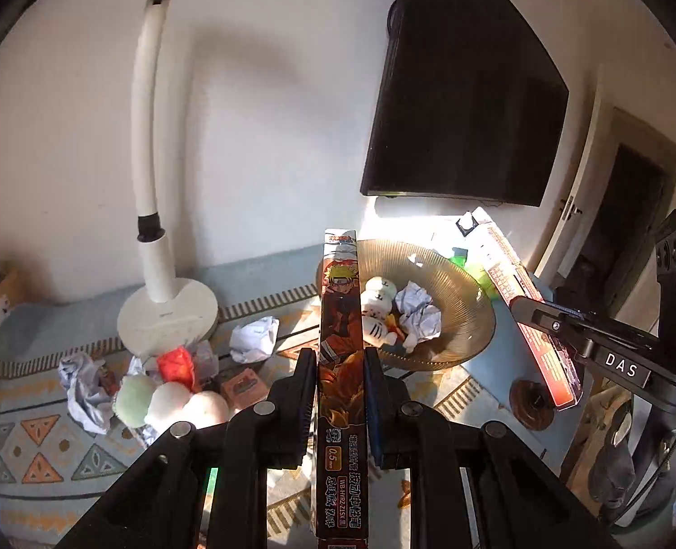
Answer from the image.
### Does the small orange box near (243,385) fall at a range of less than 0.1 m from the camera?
Nope

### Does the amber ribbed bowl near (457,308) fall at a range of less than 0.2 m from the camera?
Nope

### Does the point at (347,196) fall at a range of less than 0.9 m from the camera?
Yep

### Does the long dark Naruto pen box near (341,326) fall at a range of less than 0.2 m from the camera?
Yep

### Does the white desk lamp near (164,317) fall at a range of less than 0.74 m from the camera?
Yep

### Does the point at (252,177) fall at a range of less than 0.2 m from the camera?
Nope

